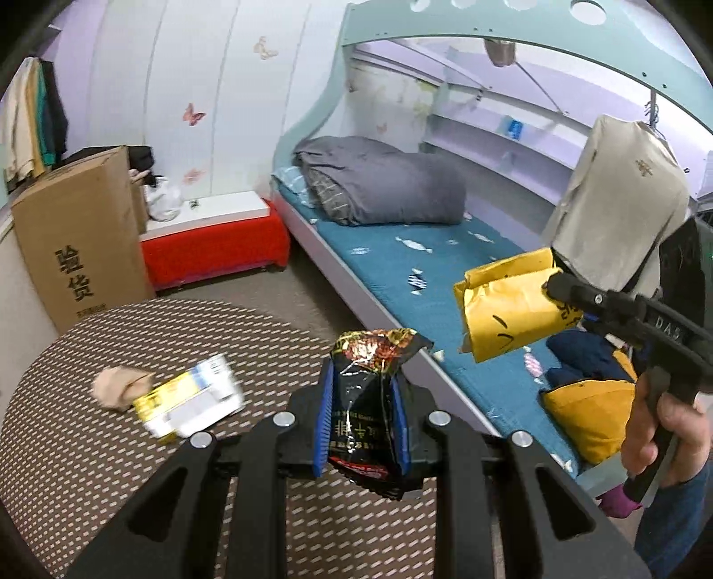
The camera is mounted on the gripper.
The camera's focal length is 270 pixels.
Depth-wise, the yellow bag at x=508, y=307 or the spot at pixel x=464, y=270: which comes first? The yellow bag at x=508, y=307 is closer.
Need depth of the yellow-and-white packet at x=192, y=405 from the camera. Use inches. Somewhere near 7.6 inches.
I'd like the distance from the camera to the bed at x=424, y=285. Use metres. Maybe 0.960 metres.
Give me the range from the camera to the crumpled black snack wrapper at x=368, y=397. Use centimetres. 10.0 centimetres or so.
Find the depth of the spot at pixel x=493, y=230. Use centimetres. About 163.7 centimetres from the camera.
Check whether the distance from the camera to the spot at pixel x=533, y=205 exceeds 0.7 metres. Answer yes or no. yes
